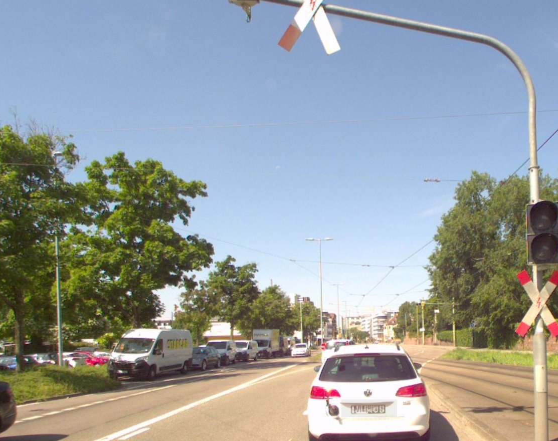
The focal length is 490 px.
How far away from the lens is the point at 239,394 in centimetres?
1418

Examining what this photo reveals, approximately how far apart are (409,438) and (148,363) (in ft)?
64.2

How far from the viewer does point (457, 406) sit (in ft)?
29.5

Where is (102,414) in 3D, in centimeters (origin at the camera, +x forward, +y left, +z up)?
(1135, 407, -446)

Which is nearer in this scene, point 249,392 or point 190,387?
point 249,392

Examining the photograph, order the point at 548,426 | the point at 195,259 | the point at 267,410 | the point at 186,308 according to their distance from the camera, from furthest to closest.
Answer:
the point at 186,308 > the point at 195,259 > the point at 267,410 > the point at 548,426

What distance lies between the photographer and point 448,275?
49.0 metres

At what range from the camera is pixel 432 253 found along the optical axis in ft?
165

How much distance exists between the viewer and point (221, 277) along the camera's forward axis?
49.5 m

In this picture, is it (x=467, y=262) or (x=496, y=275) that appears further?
(x=467, y=262)

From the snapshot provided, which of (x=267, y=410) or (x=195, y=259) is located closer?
(x=267, y=410)

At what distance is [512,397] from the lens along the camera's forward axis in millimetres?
10067

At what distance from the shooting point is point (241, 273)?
50283 mm

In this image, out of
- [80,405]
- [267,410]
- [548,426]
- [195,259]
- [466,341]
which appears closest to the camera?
[548,426]

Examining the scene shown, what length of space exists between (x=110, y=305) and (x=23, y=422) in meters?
21.1

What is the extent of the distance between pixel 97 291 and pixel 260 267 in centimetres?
2553

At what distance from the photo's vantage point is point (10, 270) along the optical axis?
58.1 feet

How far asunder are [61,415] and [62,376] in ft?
29.4

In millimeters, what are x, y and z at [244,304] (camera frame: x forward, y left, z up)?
(46917, 3170, -7981)

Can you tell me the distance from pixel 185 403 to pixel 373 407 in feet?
27.1

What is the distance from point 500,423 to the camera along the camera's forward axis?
6.91 metres

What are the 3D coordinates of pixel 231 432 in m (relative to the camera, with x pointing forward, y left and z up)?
(7.94, 0.82, -3.54)

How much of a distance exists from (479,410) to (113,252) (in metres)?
24.3
